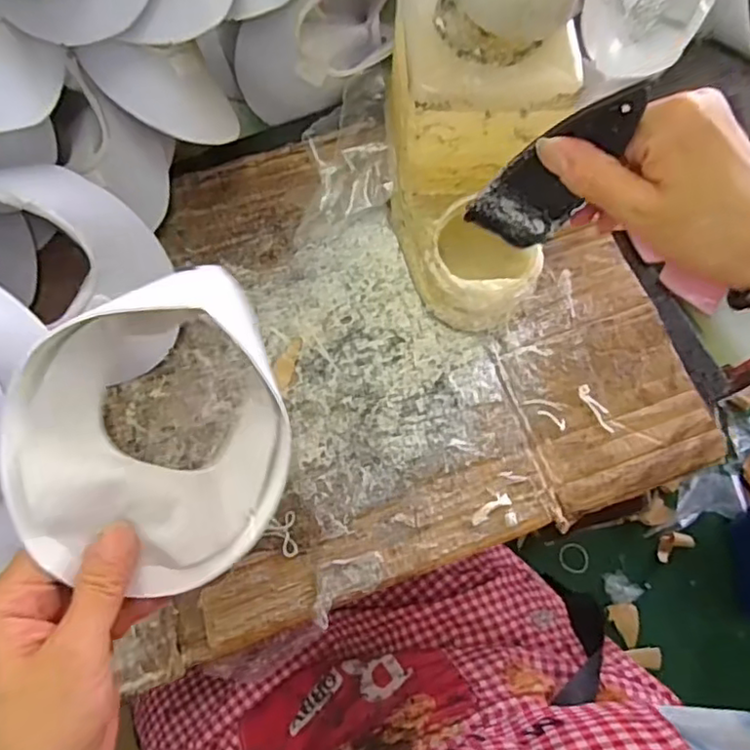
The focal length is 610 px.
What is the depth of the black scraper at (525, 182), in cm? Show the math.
Opposite edges: (494, 235), (649, 80)
Real span ≈ 11.2 cm
Apparent span = √((649 - 494)² + (235 - 80)²) = 219 px
Depth = focal length × real span / apparent span = 610 × 11.2 / 219 = 31.2 cm
